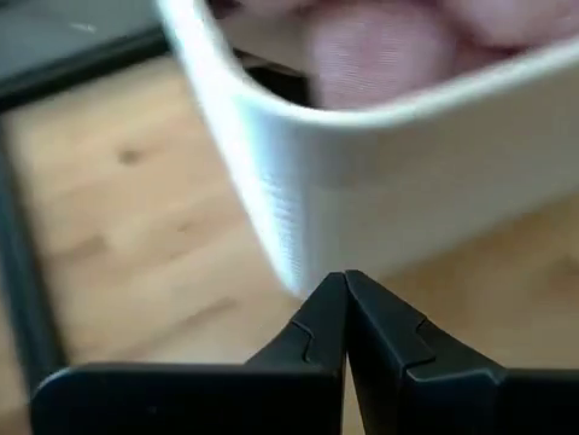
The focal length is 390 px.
- Could you check which is nearer to the camera, point 1,41 or point 118,256?
- Point 118,256 is the nearer one.
- Could you check which is nearer to the camera, point 292,353 or point 134,141?
- Point 292,353 is the nearer one.
- Could you check which is nearer to the camera, point 123,103 or point 328,313?
- Point 328,313 is the nearer one.
- Please report the distance between the lens and point 19,218. No need to be exact.
- I'd estimate 29 centimeters.
- Estimate the real-world distance between point 19,218 and point 328,313. No need to be exact.
- They're about 30 centimeters apart.
